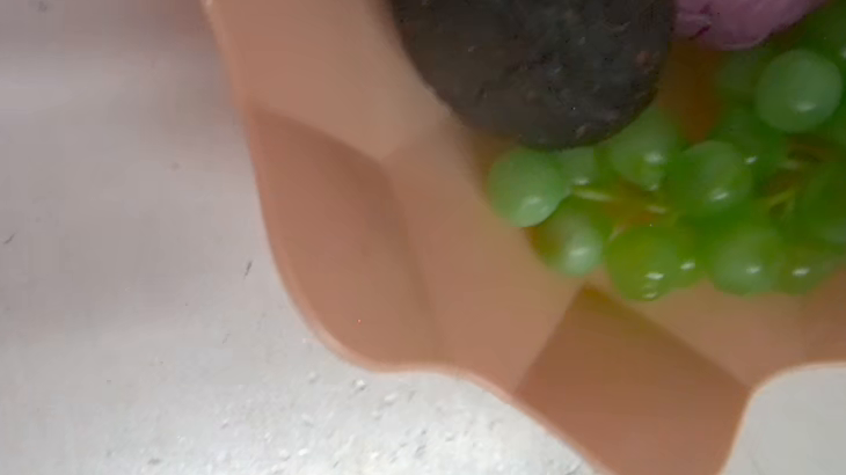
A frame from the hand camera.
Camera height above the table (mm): 203
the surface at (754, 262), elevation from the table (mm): 60
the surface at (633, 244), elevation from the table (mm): 44
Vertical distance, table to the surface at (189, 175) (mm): 0
